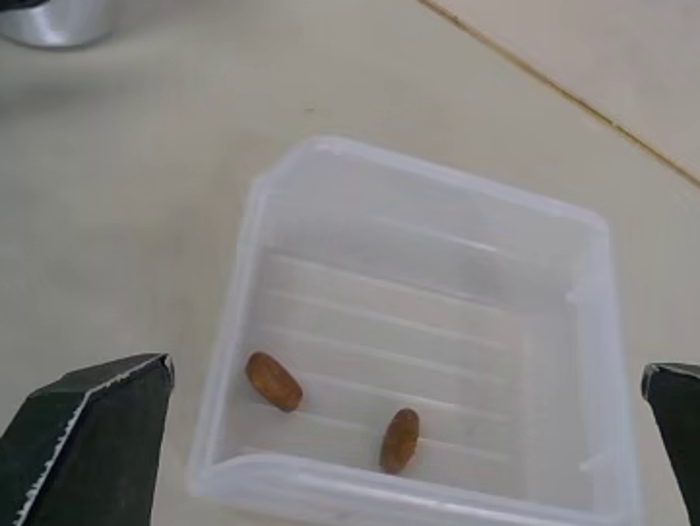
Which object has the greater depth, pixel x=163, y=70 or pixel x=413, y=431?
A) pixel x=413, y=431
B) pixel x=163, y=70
B
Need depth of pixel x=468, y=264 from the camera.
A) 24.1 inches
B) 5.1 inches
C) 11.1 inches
C
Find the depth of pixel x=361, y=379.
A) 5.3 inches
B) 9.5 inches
B
